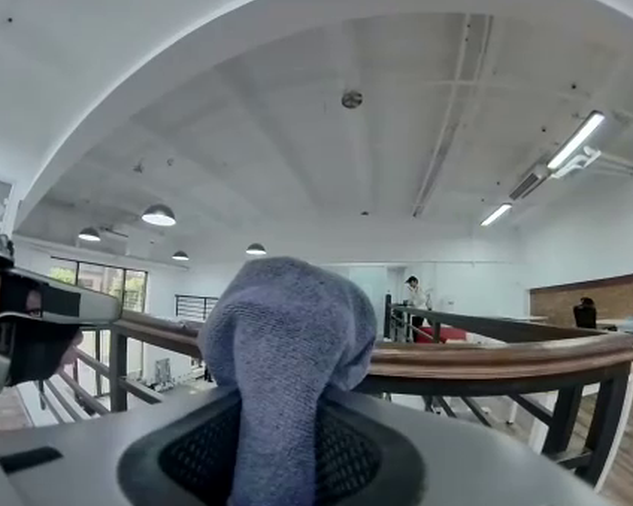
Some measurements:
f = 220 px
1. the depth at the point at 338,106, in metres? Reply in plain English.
2.9 metres from the camera.
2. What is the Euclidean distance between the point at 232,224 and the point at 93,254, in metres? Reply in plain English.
Roughly 4.5 metres in a straight line.
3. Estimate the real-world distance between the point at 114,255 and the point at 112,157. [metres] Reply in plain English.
roughly 3.6 metres
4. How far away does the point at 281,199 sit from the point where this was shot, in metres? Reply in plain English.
About 5.7 metres from the camera.
